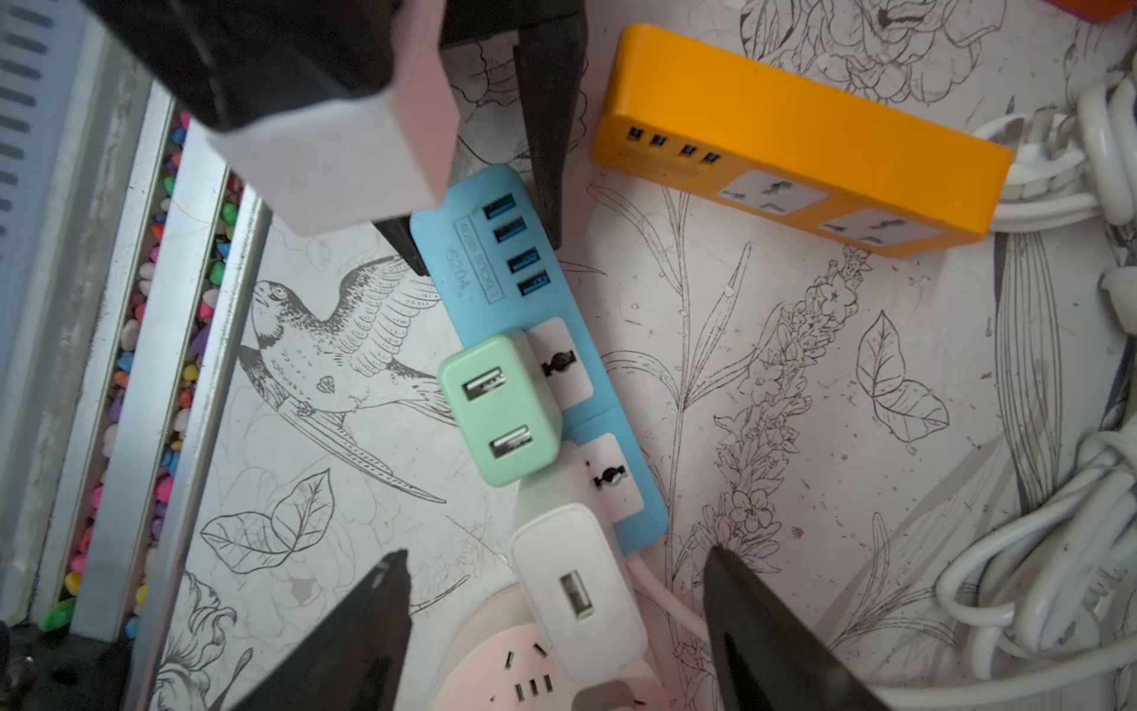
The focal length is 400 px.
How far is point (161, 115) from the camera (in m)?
0.18
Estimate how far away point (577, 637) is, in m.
0.11
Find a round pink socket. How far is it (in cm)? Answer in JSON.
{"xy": [491, 671], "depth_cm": 17.3}
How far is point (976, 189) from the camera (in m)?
0.15
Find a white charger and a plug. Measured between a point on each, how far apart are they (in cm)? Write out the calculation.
White charger: pixel (578, 591), depth ~ 11.3 cm
Plug: pixel (502, 409), depth ~ 12.5 cm
Offset in the image plane ~ 5.2 cm
Depth offset = 12.5 - 11.3 = 1.2 cm
Total distance = sqrt(offset in the image plane**2 + depth offset**2) = sqrt(5.2**2 + 1.2**2) = 5.3 cm
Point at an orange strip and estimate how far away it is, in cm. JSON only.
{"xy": [787, 135], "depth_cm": 14.7}
